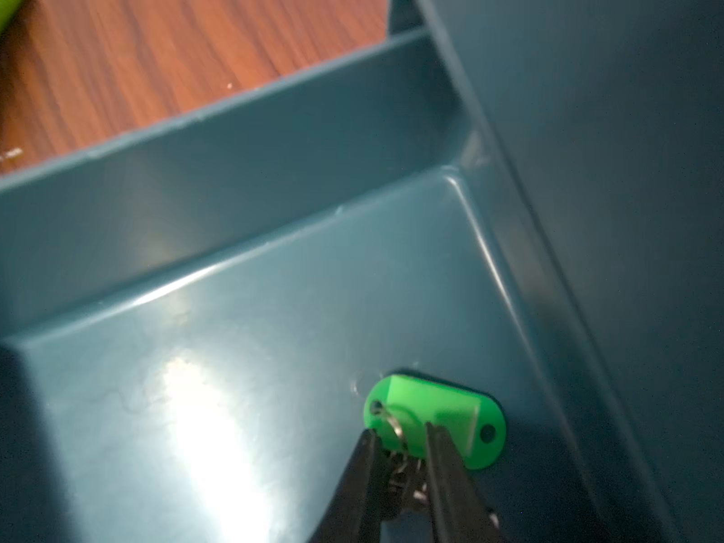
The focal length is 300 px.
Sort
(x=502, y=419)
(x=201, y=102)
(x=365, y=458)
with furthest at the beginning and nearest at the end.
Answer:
(x=201, y=102), (x=502, y=419), (x=365, y=458)

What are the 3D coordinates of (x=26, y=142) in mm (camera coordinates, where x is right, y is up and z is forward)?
(-128, 46, 128)

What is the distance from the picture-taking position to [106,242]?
0.284ft

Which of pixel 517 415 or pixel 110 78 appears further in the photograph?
pixel 110 78

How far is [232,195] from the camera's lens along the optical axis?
0.088 meters

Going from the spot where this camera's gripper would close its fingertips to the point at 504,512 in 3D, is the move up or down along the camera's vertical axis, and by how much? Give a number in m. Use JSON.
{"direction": "down", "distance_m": 0.027}

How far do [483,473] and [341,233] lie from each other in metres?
0.095

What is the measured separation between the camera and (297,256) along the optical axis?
116 millimetres

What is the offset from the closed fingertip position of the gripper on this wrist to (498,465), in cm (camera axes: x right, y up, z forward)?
(4.0, -1.3, 0.9)

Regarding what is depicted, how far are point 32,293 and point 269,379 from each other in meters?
0.068

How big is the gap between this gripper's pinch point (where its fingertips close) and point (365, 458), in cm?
2.0

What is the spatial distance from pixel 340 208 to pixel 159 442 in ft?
0.313

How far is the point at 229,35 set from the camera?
0.469 ft

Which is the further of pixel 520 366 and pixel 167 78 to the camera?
pixel 167 78

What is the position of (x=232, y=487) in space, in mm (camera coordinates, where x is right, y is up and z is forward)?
(-42, -66, 104)

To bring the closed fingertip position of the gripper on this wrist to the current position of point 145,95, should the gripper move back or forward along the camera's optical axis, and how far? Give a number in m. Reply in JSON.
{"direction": "forward", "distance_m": 0.041}

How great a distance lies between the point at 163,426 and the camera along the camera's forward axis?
0.107 m

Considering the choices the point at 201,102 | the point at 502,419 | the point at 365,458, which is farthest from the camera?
the point at 201,102

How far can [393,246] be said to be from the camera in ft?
0.381

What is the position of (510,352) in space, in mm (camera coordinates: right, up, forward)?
(56, -28, 110)

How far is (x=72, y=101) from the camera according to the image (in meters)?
0.133

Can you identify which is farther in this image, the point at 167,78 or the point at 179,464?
the point at 167,78

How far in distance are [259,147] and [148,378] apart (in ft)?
0.276

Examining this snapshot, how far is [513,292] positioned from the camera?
0.363 feet

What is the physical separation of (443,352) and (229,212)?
0.084 m

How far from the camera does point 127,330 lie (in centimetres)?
11.1

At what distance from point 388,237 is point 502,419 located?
72 millimetres
